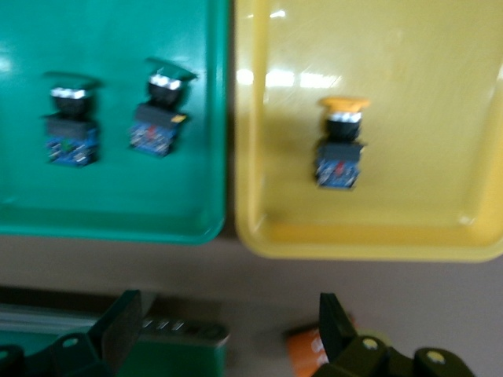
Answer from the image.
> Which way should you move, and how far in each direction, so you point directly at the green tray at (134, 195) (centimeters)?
Left 10.8 centimeters; up 3.7 centimeters
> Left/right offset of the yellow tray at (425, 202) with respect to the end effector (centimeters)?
Right 18.3 centimeters
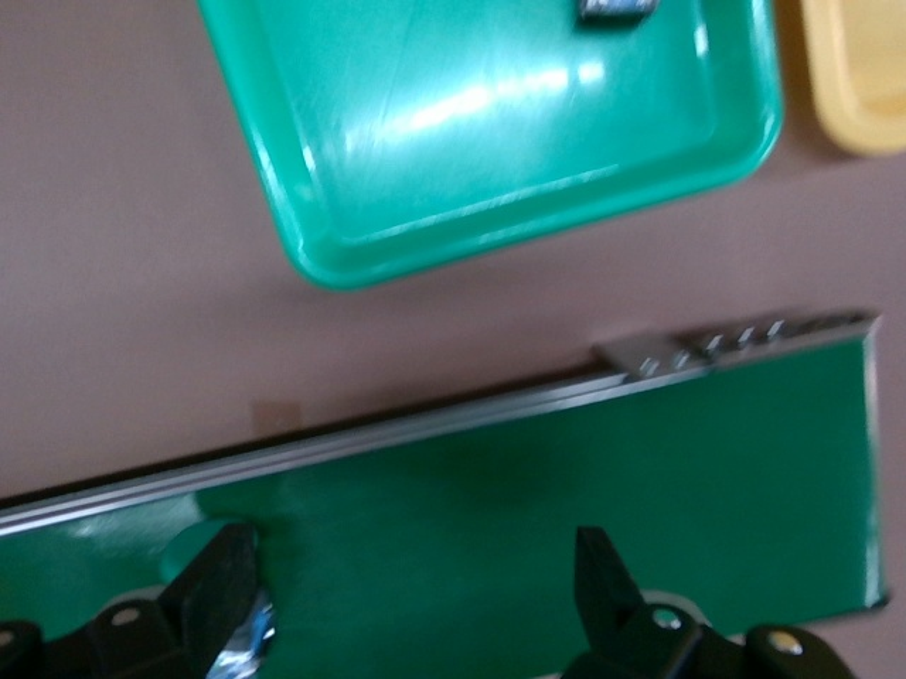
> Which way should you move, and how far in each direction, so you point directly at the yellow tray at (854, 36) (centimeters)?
Right 21.1 centimeters; up 19.9 centimeters
